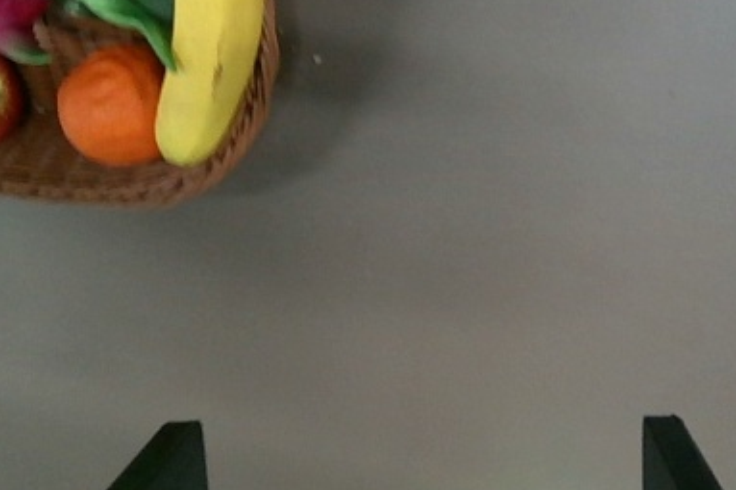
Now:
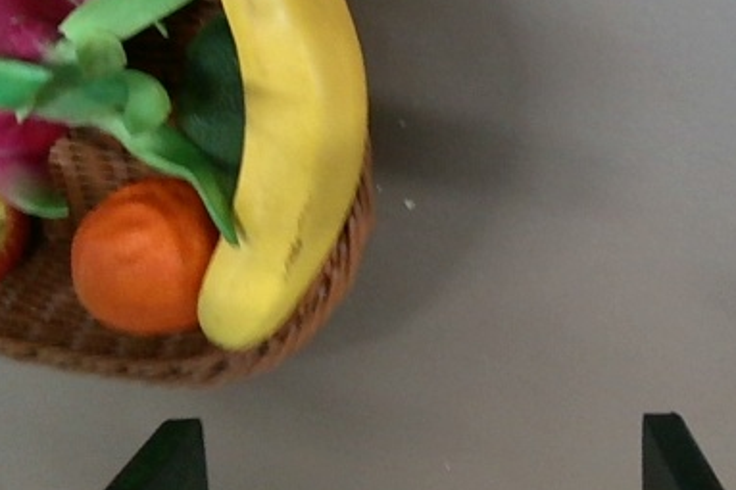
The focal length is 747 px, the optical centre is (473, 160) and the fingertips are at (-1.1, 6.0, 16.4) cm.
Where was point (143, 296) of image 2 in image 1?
[114, 129]
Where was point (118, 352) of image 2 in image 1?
[100, 184]
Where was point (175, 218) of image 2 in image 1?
[133, 69]
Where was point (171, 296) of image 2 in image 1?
[136, 128]
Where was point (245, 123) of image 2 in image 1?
out of view
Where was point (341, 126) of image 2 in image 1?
out of view
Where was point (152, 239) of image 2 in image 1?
[117, 84]
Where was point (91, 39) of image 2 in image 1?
out of view
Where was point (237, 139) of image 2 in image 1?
out of view
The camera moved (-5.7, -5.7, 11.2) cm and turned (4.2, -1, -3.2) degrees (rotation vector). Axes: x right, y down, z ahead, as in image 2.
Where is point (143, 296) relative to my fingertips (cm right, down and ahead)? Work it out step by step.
In image 1: (114, 129)
Lens distortion: small
Corrected for the turn = (114, 129) rotated by (-4.2, 1, 3.2) degrees = (131, 164)
Parallax in y = 164 - 296 = -132 px
Pixels from centre = 164 - 160 = 4 px
Depth = (focal length * move down - pixels from centre * move ahead) / parallax = (747 * (-5.7) - 4 * 11.2) / (-132) = (-4257.9 - 44.8) / (-132) = -4302.7 / (-132) = 32.6 cm
Right of the camera = (x - centre x) * depth / focal length = (143 - 473) * 32.6 / 747 = -14.4 cm
Down from the camera = (y - centre y) * depth / focal length = (296 - 160) * 32.6 / 747 = 5.9 cm
Offset = (right, down, depth) - fingertips = (-14.4, 5.9, 32.6) - (-1.1, 6.0, 16.4) = (-13.3, -0.1, 16.2) cm
Is that point where the fingertips would close? no
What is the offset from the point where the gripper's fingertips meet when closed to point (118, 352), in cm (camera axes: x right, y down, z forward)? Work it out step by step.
In image 1: (100, 184)
Lens distortion: small
Corrected for the turn = (100, 184) rotated by (-4.2, 1, 3.2) degrees = (112, 218)
Parallax in y = 218 - 352 = -134 px
Pixels from centre = 218 - 160 = 58 px
Depth = (focal length * move down - pixels from centre * move ahead) / parallax = (747 * (-5.7) - 58 * 11.2) / (-134) = (-4257.9 - 649.6) / (-134) = -4907.5 / (-134) = 36.6 cm
Right of the camera: about -17.6 cm
Down from the camera: about 9.5 cm
Offset = (right, down, depth) - fingertips = (-17.6, 9.5, 36.6) - (-1.1, 6.0, 16.4) = (-16.5, 3.5, 20.2) cm
Is that point where the fingertips would close? no
